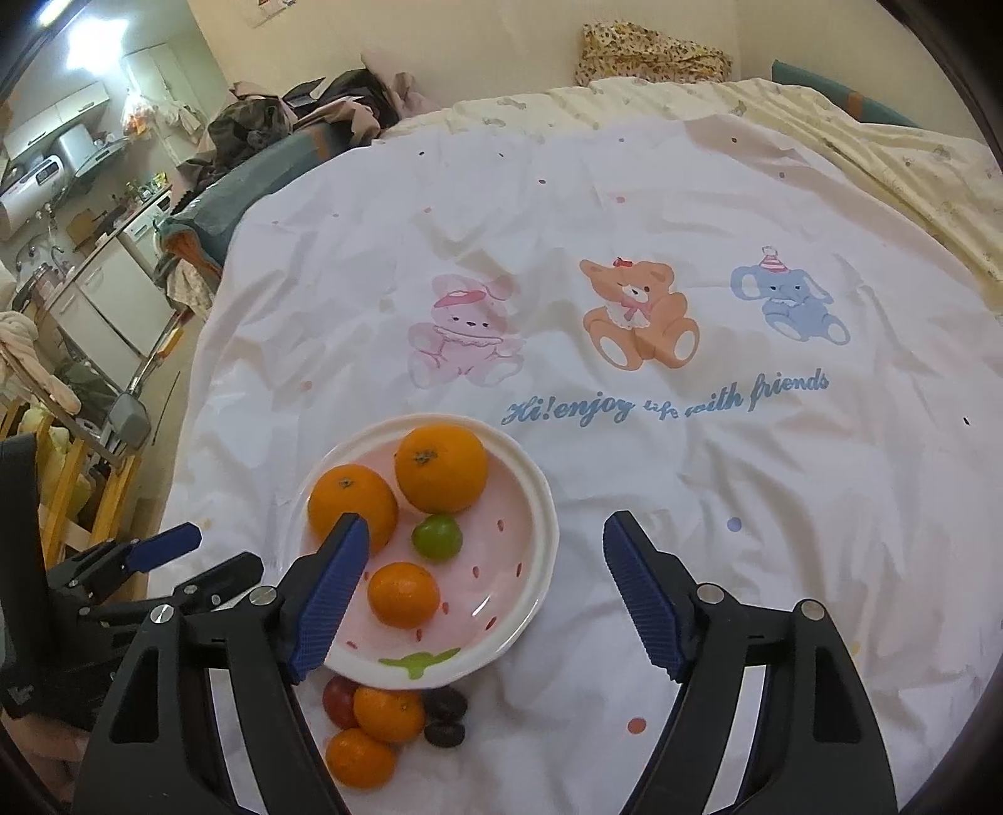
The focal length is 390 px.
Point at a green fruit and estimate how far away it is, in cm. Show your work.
Location: (437, 538)
Endpoints: (424, 520), (452, 557)
Apparent size = √((452 − 424)² + (557 − 520)²) = 46 px
Real size ≈ 3.0 cm
Distance = focal length × real size / apparent size = 390 × 3.0 / 46 = 25.4 cm
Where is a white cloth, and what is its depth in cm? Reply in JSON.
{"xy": [750, 471], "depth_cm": 21.0}
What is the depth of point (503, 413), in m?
0.294
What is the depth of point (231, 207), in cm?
41.9
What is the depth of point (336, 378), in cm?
34.4
